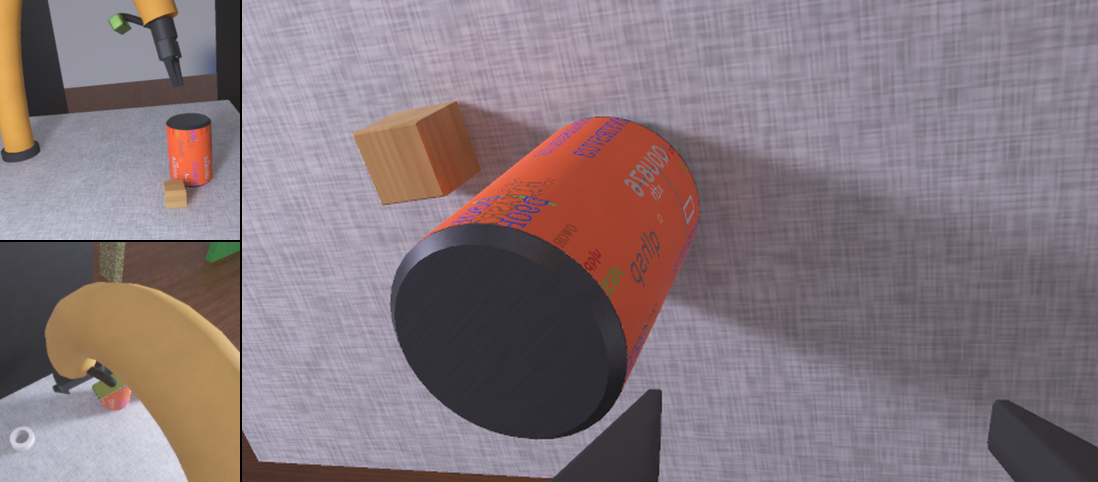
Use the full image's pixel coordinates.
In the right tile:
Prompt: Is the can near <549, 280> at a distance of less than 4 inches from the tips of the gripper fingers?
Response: yes

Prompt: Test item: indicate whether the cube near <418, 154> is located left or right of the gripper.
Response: From what I can see, left.

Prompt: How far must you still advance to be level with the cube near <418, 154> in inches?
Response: Still 5.6 inches.

